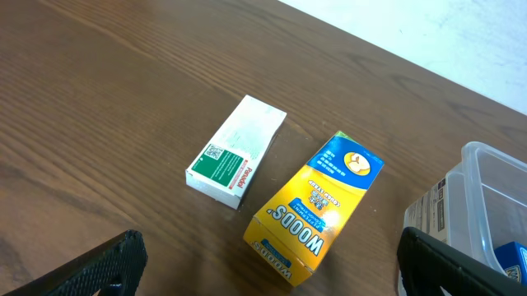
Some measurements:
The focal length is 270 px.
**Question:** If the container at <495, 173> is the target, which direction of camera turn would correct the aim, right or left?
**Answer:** right

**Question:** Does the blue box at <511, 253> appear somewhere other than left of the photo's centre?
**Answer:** yes

